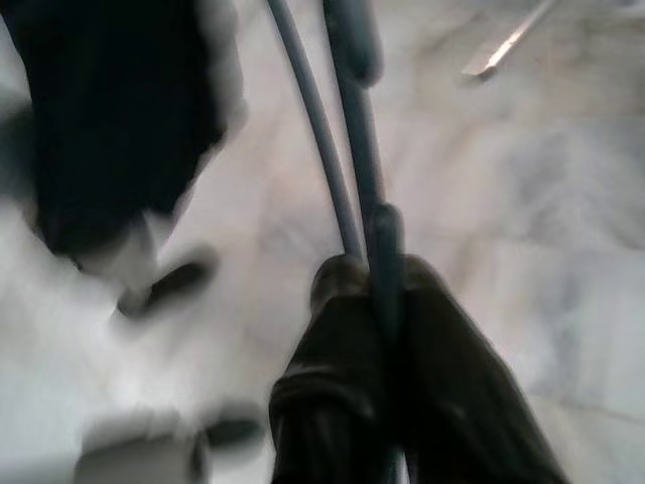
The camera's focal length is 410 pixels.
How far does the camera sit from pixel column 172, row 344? It's 72.6 cm away.
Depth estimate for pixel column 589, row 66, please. The camera is 92.8 cm from pixel column 589, row 66.
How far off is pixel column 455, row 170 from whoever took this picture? Roughly 83.9 cm.
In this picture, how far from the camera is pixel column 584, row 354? Maybe 73.3 cm.
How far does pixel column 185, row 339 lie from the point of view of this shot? It's roughly 72.9 cm from the lens.
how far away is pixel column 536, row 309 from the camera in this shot Maybe 76.4 cm.
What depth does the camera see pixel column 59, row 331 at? It's roughly 73.2 cm from the lens.
